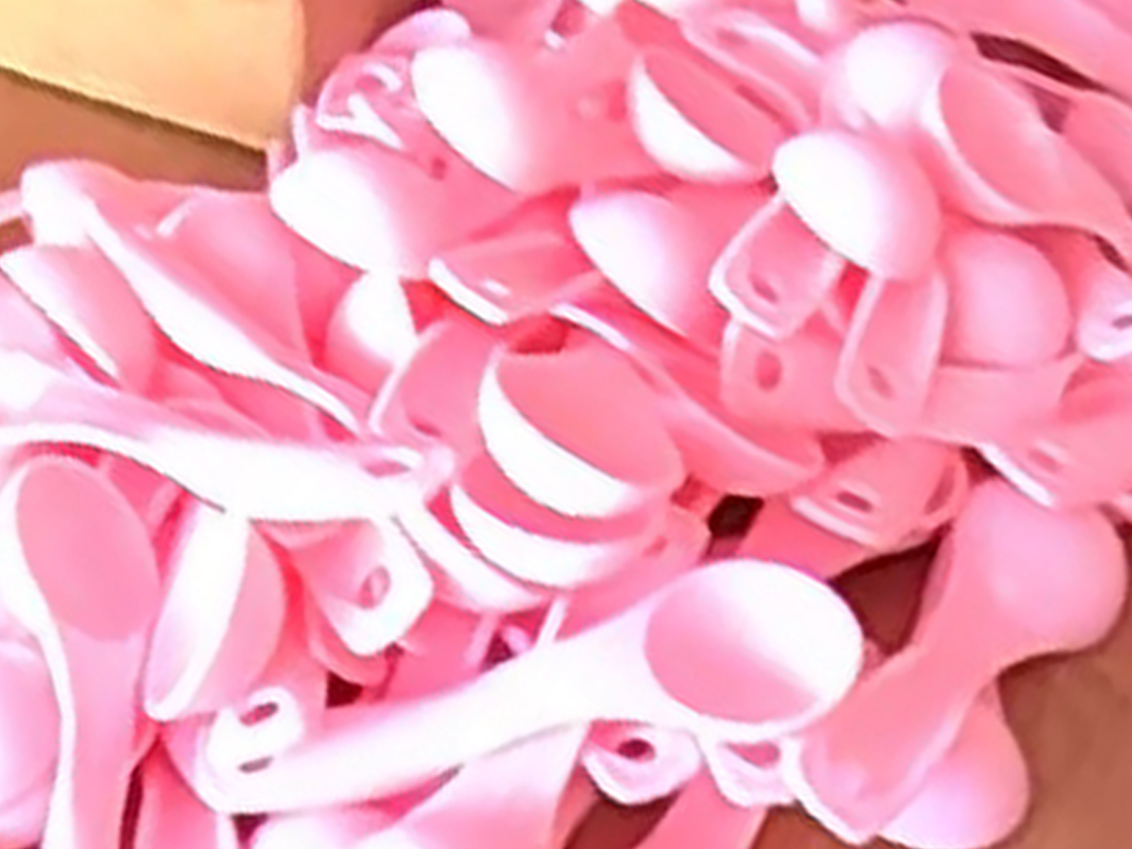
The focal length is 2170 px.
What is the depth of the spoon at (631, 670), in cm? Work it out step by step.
Opposite edges: (206, 758), (864, 661)
Real size across the line of sight ≈ 11.7 cm
Size in pixels = sqrt((864 - 206)^2 + (758 - 661)^2) = 665 px
Depth = focal length * real size / size in pixels = 2170 * 11.7 / 665 = 38.2 cm
